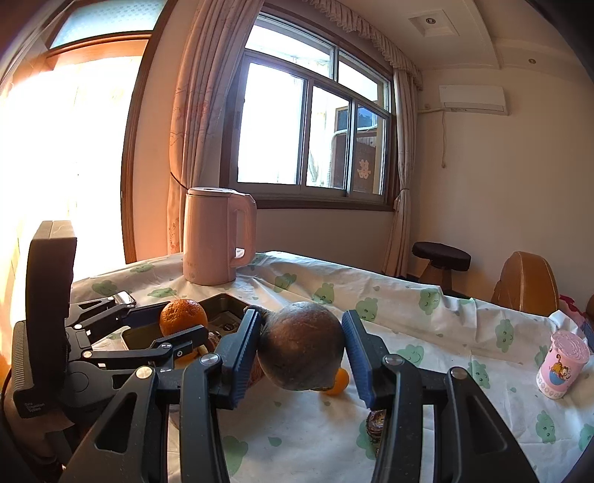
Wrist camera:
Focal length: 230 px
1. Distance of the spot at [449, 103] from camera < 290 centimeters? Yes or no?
Yes.
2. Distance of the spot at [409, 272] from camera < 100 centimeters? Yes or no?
No.
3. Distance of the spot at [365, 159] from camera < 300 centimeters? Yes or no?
Yes.
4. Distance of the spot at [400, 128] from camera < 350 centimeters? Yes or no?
Yes.
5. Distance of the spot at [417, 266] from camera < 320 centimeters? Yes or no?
Yes.
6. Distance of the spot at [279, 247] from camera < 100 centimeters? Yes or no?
No.
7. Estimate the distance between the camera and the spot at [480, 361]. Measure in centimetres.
26
